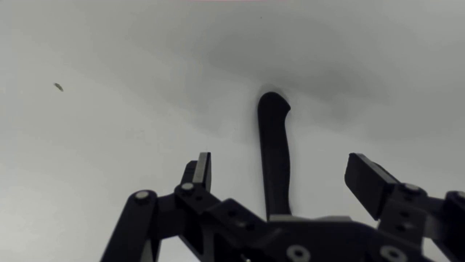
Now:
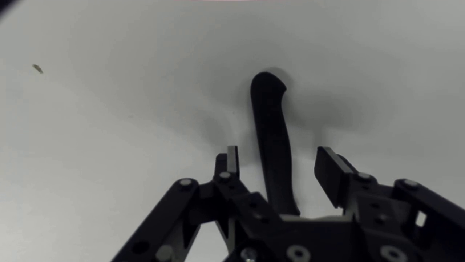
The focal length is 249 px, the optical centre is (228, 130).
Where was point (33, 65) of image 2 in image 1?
[54, 84]
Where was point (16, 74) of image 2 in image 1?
[38, 92]
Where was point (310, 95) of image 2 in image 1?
[312, 113]
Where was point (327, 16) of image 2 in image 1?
[330, 38]
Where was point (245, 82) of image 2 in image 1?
[252, 101]
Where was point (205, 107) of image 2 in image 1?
[213, 123]
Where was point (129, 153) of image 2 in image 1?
[142, 166]
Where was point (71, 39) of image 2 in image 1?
[89, 60]
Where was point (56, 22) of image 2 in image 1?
[75, 44]
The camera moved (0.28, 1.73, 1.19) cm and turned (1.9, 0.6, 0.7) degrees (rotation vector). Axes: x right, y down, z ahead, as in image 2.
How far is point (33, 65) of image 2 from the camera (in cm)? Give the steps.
Match in image 1: (54, 84)
Lens distortion: small
Corrected for the turn = (54, 84) rotated by (-1.9, -0.6, -0.7) degrees = (51, 94)
Parallax in y = 94 - 65 = 29 px
Pixels from centre = 94 - 130 = -36 px
Depth = (focal length · move down - pixels from centre · move ahead) / parallax = (249 · 1.73 - (-36) · 1.19) / 29 = (430.77 - (-42.84)) / 29 = 473.61 / 29 = 16.3 cm
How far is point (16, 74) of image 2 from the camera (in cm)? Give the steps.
Match in image 1: (38, 92)
Lens distortion: small
Corrected for the turn = (38, 92) rotated by (-1.9, -0.6, -0.7) degrees = (34, 102)
Parallax in y = 102 - 74 = 28 px
Pixels from centre = 102 - 130 = -28 px
Depth = (focal length · move down - pixels from centre · move ahead) / parallax = (249 · 1.73 - (-28) · 1.19) / 28 = (430.77 - (-33.32)) / 28 = 464.09 / 28 = 16.6 cm
